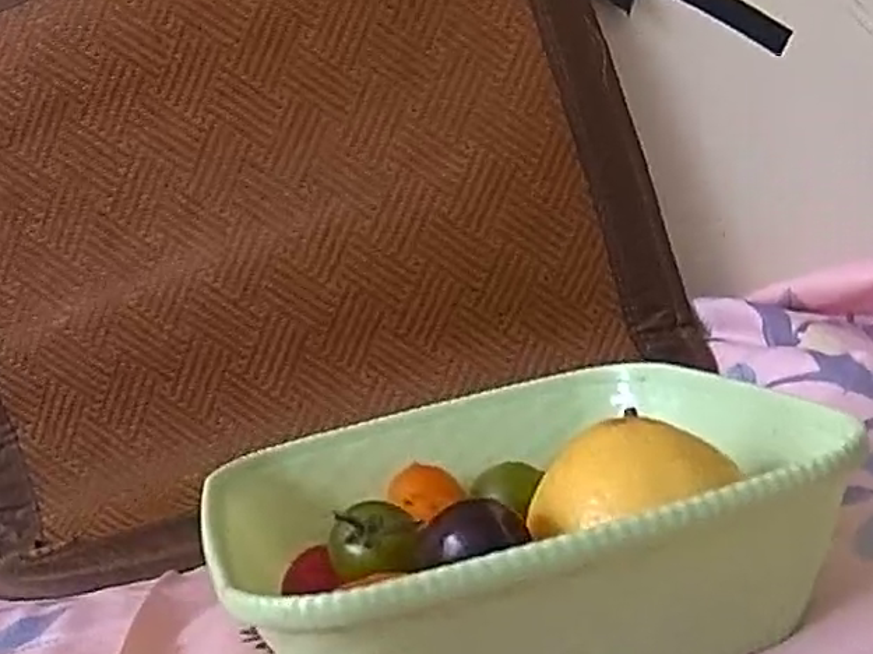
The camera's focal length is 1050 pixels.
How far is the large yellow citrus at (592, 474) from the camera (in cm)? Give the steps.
Actual size ≈ 4.8 cm
Edge pixels: (532, 494), (703, 440)
Size in pixels = sqrt((703 - 532)^2 + (494 - 440)^2) = 179 px
Depth = focal length * actual size / size in pixels = 1050 * 4.8 / 179 = 28.2 cm
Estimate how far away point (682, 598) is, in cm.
24.2
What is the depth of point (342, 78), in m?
0.496
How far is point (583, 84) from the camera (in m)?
0.505
